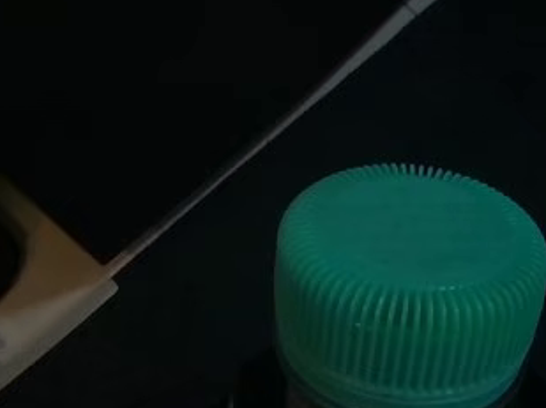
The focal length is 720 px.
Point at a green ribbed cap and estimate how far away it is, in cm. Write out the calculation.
Position in the image: (410, 267)
Endpoints: (276, 297), (543, 297)
Span in the image = 543 - 276 = 267 px
True span ≈ 2.7 cm
Depth = focal length · true span / span in the image = 720 · 2.7 / 267 = 7.3 cm
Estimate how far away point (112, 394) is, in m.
0.665
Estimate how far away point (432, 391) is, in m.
0.069
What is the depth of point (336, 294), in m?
0.067
